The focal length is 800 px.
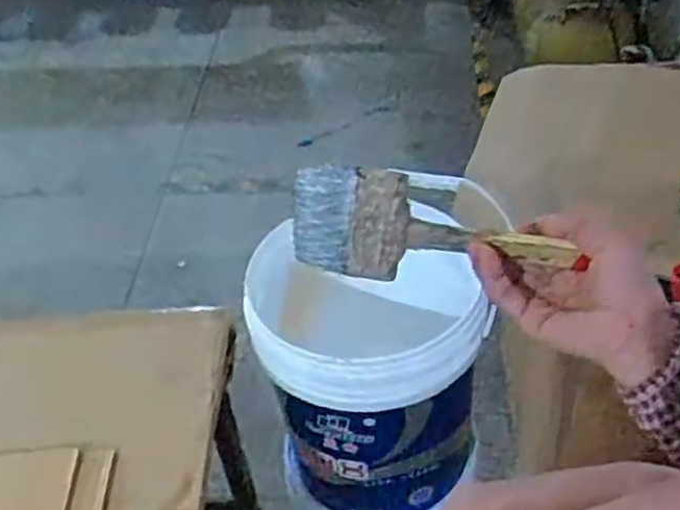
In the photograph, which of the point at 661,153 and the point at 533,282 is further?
the point at 661,153

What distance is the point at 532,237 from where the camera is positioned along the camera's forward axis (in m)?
0.520

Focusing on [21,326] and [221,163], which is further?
[221,163]

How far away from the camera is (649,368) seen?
455 millimetres

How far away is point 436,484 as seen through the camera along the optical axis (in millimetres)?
1130

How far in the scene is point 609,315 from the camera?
477mm

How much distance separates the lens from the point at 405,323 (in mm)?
1243

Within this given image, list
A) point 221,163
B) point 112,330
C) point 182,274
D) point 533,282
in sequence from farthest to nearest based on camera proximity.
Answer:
point 221,163, point 182,274, point 112,330, point 533,282

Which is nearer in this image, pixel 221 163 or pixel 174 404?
pixel 174 404

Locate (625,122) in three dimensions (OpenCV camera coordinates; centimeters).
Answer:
(47.6, -22.2, 131.1)

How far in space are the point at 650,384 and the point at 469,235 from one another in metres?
0.148

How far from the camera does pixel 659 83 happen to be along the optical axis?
4.347 feet

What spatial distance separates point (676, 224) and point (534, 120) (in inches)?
11.80

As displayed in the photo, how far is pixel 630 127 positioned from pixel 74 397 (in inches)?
37.42

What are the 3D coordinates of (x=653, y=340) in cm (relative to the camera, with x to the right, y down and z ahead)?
(18.2, 5.0, 45.5)

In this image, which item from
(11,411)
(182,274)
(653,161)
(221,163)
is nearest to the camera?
(11,411)

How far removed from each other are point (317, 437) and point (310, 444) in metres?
0.026

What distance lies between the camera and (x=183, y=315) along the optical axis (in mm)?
1047

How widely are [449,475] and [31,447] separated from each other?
551 mm

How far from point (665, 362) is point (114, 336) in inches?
29.34

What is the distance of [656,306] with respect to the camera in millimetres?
470

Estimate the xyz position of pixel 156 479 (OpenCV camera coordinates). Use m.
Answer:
(-0.195, 0.240, 0.871)

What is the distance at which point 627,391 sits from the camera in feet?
1.515
